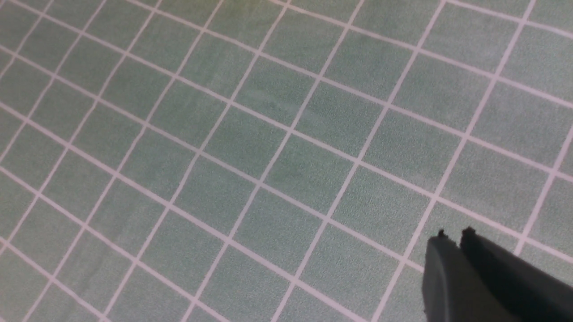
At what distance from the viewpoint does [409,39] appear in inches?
10.19

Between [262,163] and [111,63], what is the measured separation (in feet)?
0.486

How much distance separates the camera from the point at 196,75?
0.288m

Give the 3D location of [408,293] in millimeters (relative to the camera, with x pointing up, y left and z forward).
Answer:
(-67, -61, 219)

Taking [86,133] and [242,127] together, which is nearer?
[242,127]

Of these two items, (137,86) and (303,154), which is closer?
(303,154)

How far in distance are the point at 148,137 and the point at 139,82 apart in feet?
0.150

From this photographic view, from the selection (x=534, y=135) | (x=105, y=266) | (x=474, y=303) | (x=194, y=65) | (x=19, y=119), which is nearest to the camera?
(x=474, y=303)

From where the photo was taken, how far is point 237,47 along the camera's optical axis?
0.287m

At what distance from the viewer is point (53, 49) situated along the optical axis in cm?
32.5

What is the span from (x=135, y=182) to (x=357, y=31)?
0.180 m

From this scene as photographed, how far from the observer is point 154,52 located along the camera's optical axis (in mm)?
302

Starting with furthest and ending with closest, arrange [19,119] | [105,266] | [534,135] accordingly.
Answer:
[19,119]
[105,266]
[534,135]

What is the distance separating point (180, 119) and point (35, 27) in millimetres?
168

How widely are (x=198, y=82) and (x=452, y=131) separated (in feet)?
0.562

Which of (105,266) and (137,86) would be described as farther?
(137,86)

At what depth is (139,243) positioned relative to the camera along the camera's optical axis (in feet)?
0.863

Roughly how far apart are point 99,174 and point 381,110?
7.74 inches

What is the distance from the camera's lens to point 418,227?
0.227 metres

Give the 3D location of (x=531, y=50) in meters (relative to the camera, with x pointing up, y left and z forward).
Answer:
(0.070, -0.139, 0.240)

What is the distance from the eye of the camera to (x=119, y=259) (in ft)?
0.865

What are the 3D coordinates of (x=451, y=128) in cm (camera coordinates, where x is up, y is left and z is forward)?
(2.3, -9.1, 23.8)

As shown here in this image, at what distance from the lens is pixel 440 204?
228 millimetres
